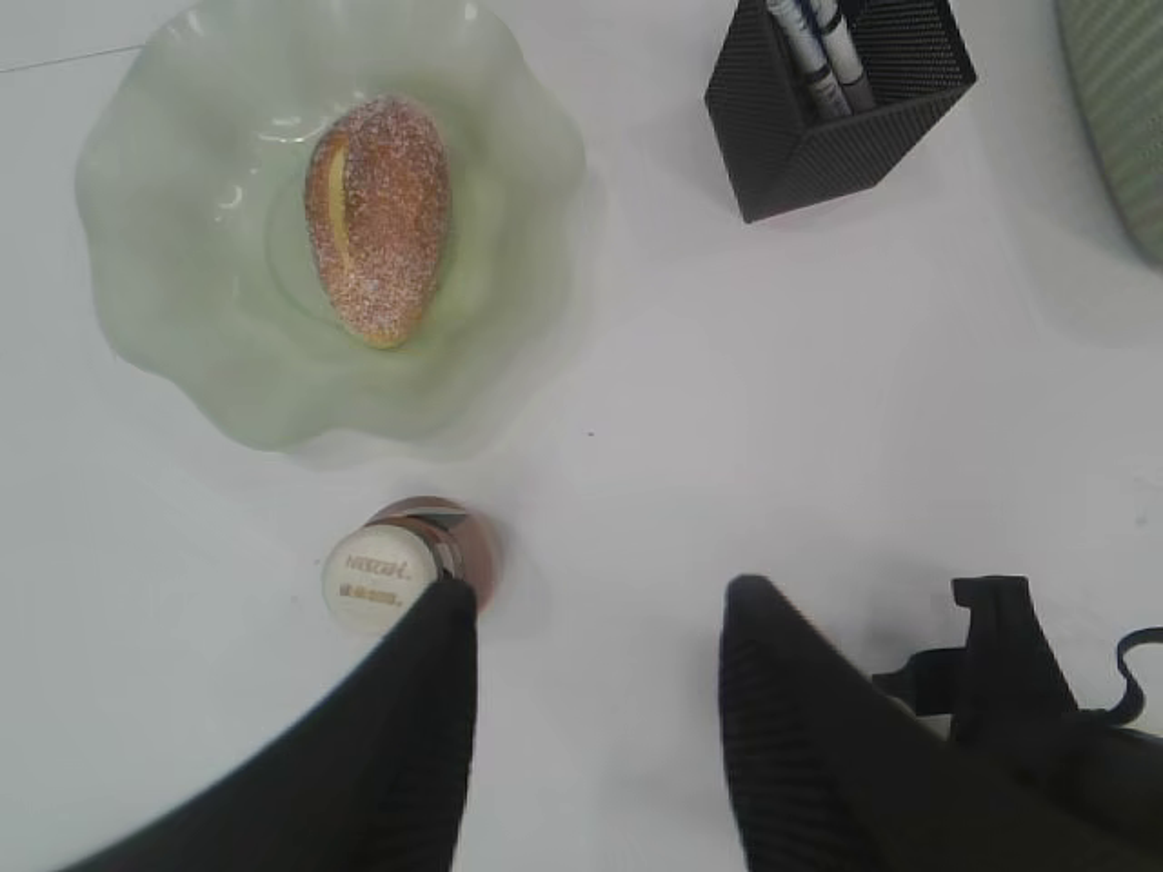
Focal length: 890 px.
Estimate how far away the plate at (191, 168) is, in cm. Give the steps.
Real size ≈ 20.6 cm
Edges: (84, 224), (564, 224)
Size in the image = 564 − 84 = 480 px
Distance = focal length × real size / size in the image = 890 × 20.6 / 480 = 38.2 cm
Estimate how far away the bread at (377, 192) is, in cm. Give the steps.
Real size ≈ 11.1 cm
Edges: (377, 99), (377, 346)
Size in the image = 346 − 99 = 247 px
Distance = focal length × real size / size in the image = 890 × 11.1 / 247 = 40.0 cm
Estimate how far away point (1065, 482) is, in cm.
44.1
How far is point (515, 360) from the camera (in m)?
0.441
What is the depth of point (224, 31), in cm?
40.9
